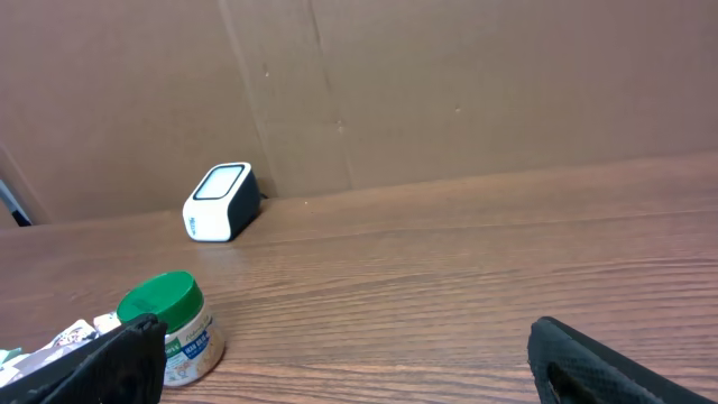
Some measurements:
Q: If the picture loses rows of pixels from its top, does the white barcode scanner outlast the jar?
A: No.
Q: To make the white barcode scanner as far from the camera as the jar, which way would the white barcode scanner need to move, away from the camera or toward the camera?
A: Toward the camera.
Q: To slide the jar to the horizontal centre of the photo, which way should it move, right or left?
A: Right.
